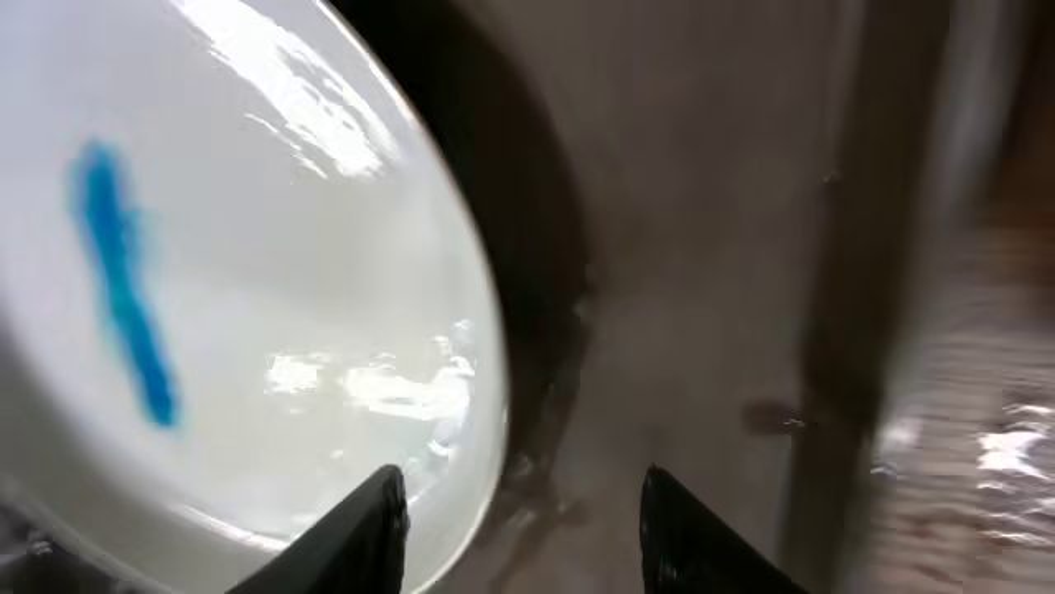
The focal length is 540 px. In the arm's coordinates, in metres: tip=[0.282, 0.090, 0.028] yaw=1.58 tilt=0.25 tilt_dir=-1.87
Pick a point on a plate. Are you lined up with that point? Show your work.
Plate: at (216, 282)
Where the gripper would land: (557, 391)
Gap right in the image ~ -0.084 m
Gap up in the image ~ 0.024 m
Image right, in the arm's axes = (cos(yaw), sin(yaw)) = (cos(1.58), sin(1.58)) = (-0.009, 1.000)
Image up, in the arm's axes = (-sin(yaw), cos(yaw)) = (-1.000, -0.009)
Move = gap right * image right + gap up * image up = -0.084 * (-0.009, 1.000) + 0.024 * (-1.000, -0.009) = (-0.023, -0.084) m
New position = tip + move = (0.282, 0.090) + (-0.023, -0.084) = (0.259, 0.006) m
Length of the move = sqrt((-0.023)**2 + (-0.084)**2) = 0.087 m
Lined up (within 0.02 m)? 0.087 >= 0.02, so no
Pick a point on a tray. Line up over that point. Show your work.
Tray: at (709, 248)
Where the gripper would land: (557, 391)
Gap right in the image ~ 0.029 m
Gap up in the image ~ 0.038 m
Image right, in the arm's axes = (cos(yaw), sin(yaw)) = (cos(1.58), sin(1.58)) = (-0.009, 1.000)
Image up, in the arm's axes = (-sin(yaw), cos(yaw)) = (-1.000, -0.009)
Move = gap right * image right + gap up * image up = 0.029 * (-0.009, 1.000) + 0.038 * (-1.000, -0.009) = (-0.038, 0.029) m
New position = tip + move = (0.282, 0.090) + (-0.038, 0.029) = (0.244, 0.119) m
Length of the move = sqrt((-0.038)**2 + 0.029**2) = 0.048 m
Already lined up (within 0.02 m)? 0.048 >= 0.02, so no
